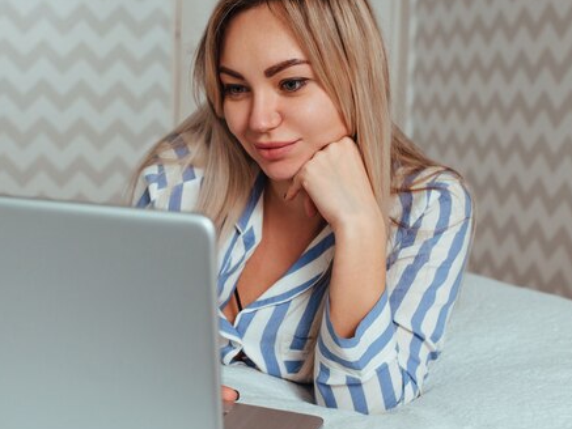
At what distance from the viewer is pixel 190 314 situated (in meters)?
0.55

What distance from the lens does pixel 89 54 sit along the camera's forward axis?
3.09 m

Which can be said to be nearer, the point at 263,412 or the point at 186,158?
the point at 263,412

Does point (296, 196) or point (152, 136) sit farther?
point (152, 136)

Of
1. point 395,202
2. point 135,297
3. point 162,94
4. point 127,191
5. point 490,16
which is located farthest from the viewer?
point 162,94

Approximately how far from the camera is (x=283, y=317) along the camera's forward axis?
124 cm

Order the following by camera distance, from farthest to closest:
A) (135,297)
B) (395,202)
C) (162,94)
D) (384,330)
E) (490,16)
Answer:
(162,94), (490,16), (395,202), (384,330), (135,297)

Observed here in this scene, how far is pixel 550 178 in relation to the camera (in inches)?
96.0

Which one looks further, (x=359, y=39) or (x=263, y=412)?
(x=359, y=39)

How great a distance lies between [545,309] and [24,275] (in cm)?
97

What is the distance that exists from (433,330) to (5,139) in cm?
227

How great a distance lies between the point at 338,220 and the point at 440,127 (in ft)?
6.46

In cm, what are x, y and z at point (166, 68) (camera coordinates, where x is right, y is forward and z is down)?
(-43, 315, -53)

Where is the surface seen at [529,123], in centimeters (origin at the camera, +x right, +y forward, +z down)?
(69, 252, -26)

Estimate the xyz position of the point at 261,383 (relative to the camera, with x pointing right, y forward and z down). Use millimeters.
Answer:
(-32, 1130, 218)

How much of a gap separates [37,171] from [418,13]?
147 centimetres

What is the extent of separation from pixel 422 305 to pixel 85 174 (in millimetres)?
2205

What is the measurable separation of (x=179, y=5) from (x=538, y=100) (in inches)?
52.3

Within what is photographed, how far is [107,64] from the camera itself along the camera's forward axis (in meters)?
3.11

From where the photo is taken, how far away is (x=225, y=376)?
1.13 m

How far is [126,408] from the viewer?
1.94 feet

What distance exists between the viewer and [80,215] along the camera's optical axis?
0.56 m

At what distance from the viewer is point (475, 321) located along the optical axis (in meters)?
1.35
